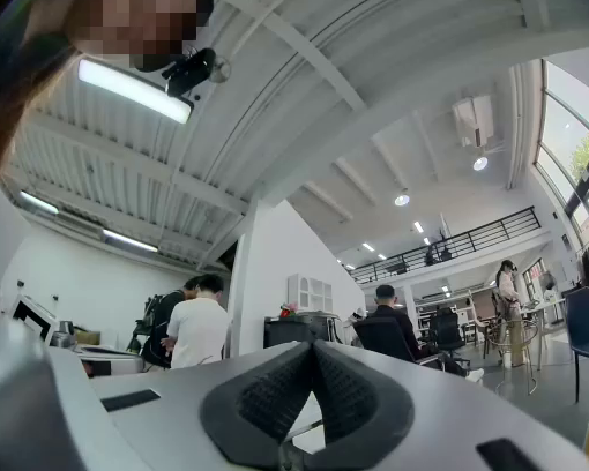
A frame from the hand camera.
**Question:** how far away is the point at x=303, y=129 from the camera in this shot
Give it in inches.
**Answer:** 66.4

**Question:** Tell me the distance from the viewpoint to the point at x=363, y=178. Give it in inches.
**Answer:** 240.8

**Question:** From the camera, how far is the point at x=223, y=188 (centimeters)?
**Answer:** 239.7

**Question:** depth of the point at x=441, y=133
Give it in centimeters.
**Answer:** 405.0

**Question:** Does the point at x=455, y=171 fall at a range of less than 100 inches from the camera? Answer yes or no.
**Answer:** No

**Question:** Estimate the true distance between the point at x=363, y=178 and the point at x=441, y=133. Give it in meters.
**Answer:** 3.090

